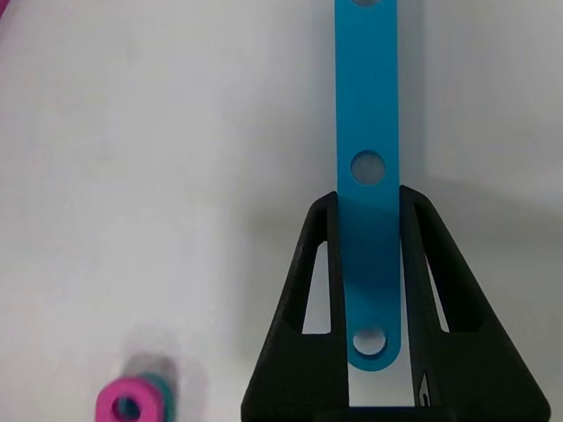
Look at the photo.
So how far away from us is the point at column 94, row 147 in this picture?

About 146 millimeters

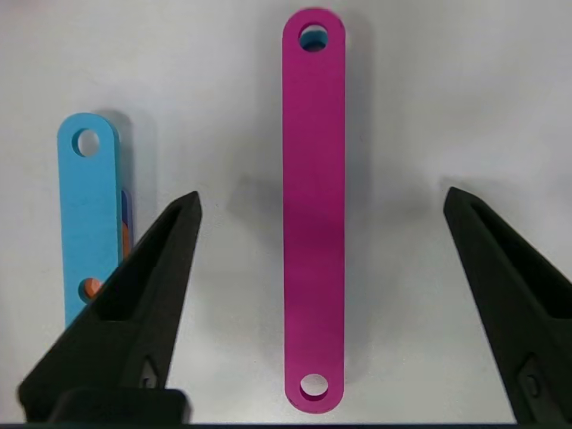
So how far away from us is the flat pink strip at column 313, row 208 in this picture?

About 123 millimeters

